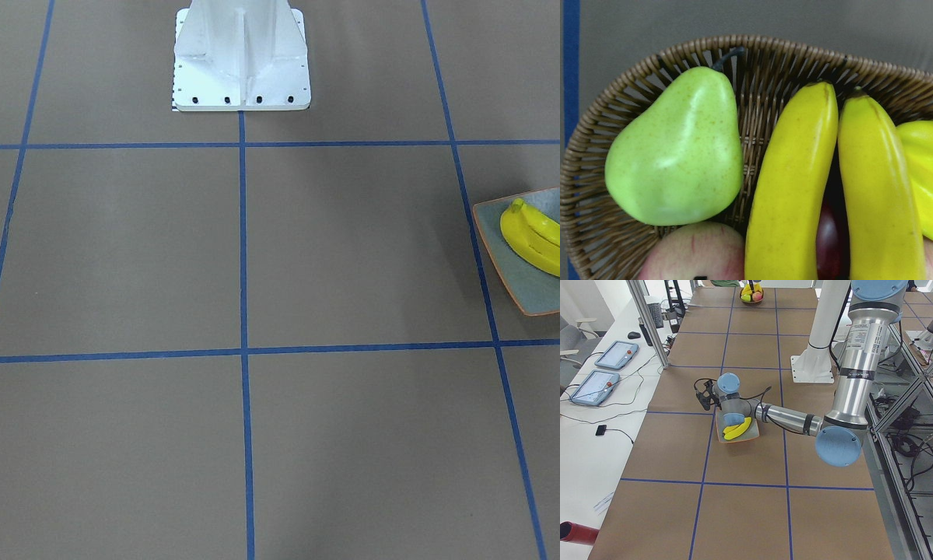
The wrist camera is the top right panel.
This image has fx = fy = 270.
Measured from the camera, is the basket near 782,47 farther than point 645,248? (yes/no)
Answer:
no
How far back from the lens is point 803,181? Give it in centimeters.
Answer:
13.0 centimeters
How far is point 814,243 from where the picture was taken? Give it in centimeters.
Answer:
13.8 centimeters
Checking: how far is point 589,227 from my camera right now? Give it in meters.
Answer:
0.182 meters
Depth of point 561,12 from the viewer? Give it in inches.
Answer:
6.8 inches
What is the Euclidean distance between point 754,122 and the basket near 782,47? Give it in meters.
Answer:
0.057 meters
